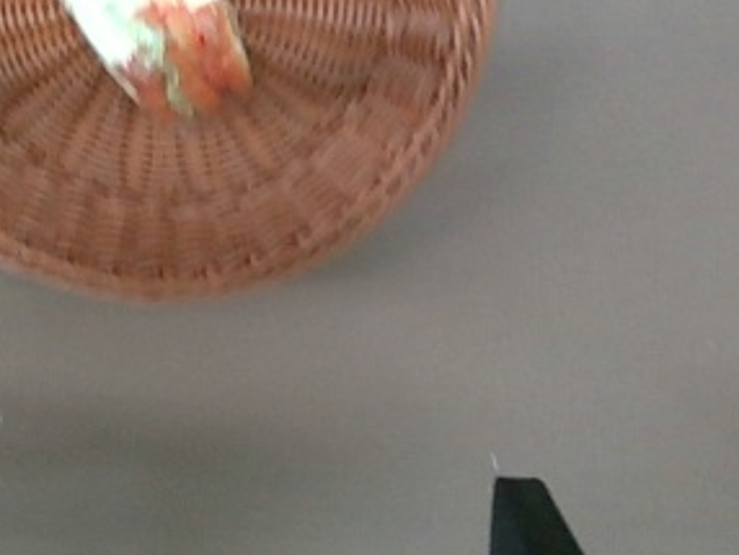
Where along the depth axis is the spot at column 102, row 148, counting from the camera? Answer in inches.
I'd say 18.8 in.
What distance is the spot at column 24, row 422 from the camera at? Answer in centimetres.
About 55.0 cm from the camera.
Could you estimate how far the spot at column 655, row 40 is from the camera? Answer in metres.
The spot at column 655, row 40 sits about 0.496 m away.
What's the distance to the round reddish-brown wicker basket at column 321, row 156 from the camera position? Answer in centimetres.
That's 48.1 cm.
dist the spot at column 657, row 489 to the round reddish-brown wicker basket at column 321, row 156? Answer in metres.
About 0.281 m apart.
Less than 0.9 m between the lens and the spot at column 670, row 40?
yes
